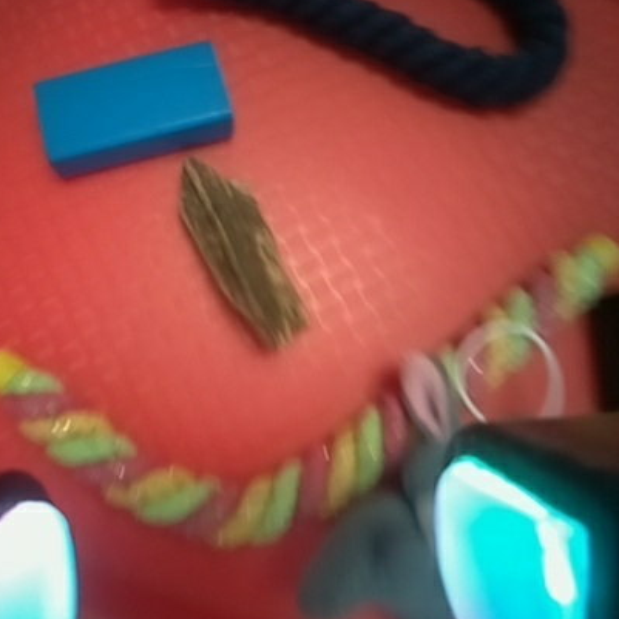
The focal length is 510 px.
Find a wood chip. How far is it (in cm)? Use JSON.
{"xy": [221, 215], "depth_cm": 15.9}
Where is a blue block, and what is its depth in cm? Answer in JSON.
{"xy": [159, 102], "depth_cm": 16.3}
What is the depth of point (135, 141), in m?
0.163
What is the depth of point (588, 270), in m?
0.164
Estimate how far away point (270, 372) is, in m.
0.167
